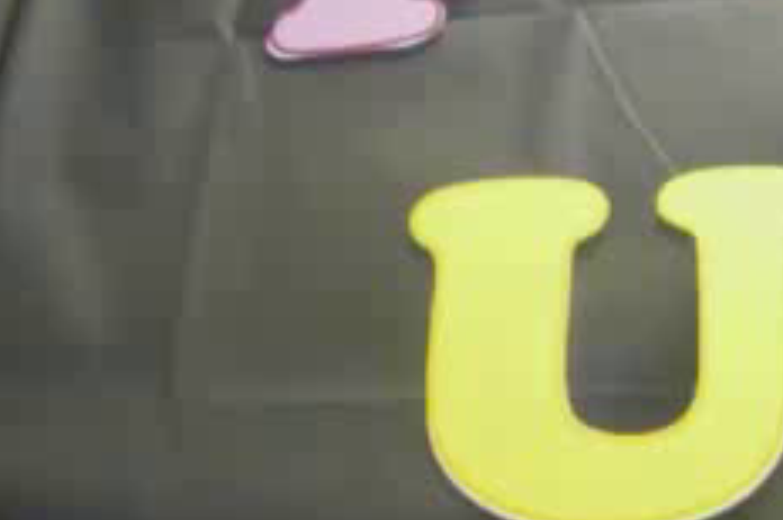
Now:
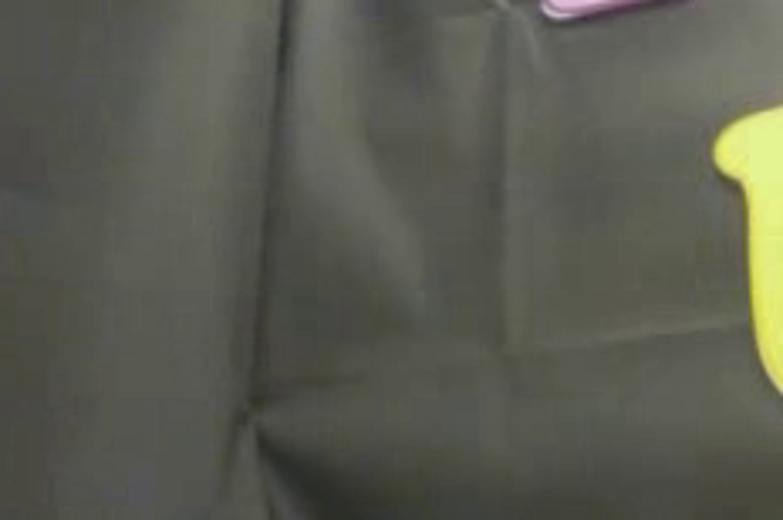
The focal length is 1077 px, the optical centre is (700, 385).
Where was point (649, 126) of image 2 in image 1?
[350, 183]
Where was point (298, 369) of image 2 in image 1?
out of view
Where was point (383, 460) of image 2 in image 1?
[36, 500]
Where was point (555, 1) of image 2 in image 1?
[281, 40]
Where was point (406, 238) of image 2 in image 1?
[89, 268]
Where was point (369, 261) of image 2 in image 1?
[48, 289]
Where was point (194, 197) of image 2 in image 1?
out of view
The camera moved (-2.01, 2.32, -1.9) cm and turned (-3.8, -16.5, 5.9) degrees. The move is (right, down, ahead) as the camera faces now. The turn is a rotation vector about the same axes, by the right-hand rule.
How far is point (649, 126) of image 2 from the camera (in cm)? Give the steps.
Match in image 1: (350, 183)
Lens distortion: too large to triangulate
Depth ≈ 100.1 cm
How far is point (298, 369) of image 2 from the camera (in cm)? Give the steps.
Match in image 1: out of view, so can't triangulate
Depth ≈ 108.4 cm
